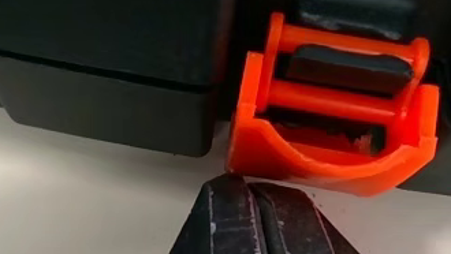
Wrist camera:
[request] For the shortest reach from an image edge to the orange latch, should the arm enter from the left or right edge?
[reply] right
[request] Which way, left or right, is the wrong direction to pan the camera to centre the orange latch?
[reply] left
